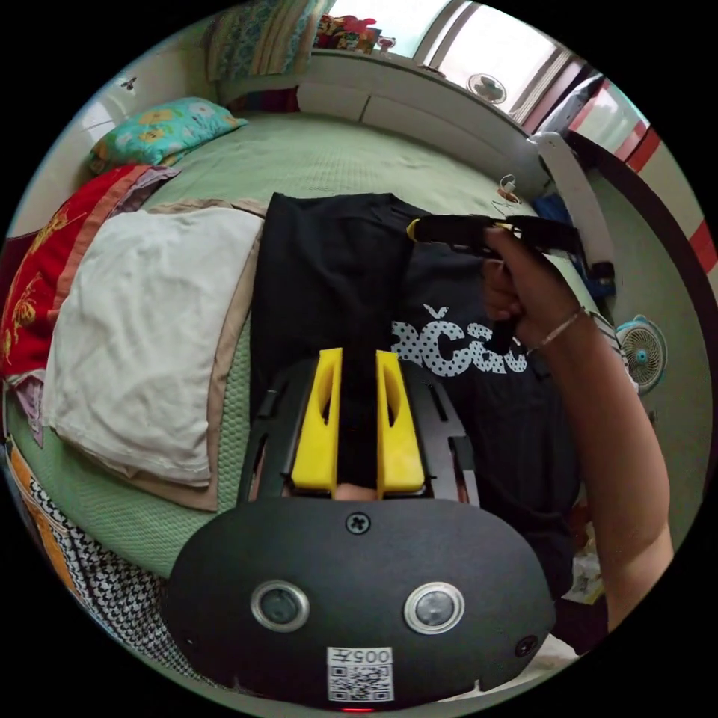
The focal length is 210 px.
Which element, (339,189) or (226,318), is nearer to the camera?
(226,318)

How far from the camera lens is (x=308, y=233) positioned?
0.33m

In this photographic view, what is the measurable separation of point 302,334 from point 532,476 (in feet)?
1.76

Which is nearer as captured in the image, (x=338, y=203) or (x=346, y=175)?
(x=338, y=203)

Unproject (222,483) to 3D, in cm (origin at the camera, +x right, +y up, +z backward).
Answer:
(-18.8, -15.8, -21.5)

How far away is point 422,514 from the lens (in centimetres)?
4.8

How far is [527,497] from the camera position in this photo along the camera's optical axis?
1.022 ft

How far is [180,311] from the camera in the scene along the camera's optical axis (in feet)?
0.68

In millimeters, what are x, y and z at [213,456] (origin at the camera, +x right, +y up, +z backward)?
(-194, -118, -214)

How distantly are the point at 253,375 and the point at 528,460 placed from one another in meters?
0.53

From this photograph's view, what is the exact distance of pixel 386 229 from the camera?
0.40 meters

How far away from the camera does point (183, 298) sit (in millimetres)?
211

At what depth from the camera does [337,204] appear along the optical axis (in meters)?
0.38

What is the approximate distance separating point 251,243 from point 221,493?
1.243ft

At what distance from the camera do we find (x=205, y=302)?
0.742 feet

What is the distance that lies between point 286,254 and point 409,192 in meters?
0.51

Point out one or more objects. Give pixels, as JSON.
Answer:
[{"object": "green textured bedspread", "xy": [314, 157]}, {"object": "white pillow", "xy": [141, 336]}, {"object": "floral pillow", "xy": [161, 131]}]
